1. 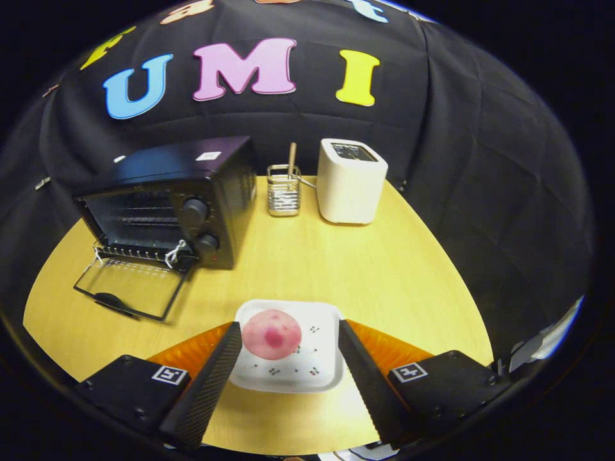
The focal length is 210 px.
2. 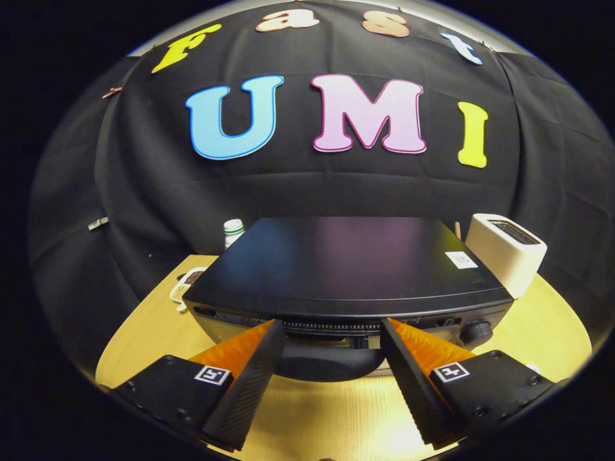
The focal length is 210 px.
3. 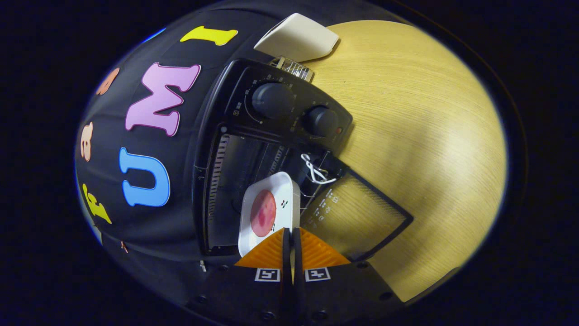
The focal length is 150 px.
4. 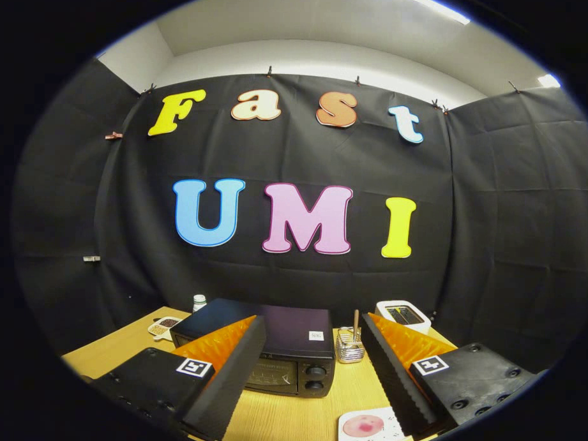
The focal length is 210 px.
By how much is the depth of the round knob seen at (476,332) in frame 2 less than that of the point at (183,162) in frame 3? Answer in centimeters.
42.1 centimeters.
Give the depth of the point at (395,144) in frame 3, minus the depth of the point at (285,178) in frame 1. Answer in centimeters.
-32.8 centimeters.
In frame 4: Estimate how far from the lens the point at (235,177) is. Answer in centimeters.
About 86.6 centimeters.
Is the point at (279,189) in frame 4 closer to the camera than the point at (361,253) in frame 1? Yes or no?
No.
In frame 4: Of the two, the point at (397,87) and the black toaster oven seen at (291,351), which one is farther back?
The point at (397,87).
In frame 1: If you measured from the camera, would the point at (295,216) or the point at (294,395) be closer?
The point at (294,395).
